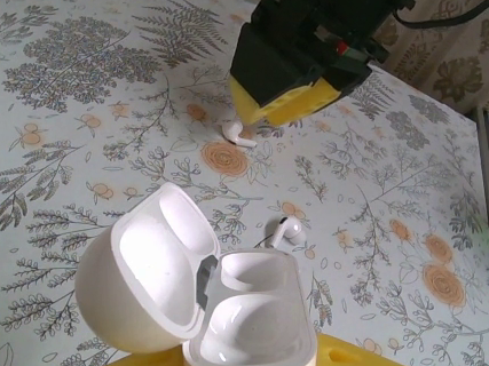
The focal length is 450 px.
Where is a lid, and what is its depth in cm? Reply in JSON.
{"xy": [149, 275], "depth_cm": 7.0}
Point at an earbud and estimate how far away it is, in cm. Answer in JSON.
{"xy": [289, 229], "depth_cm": 32.2}
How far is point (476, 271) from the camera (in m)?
0.385
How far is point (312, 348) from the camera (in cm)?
6.8
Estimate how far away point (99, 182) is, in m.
0.296
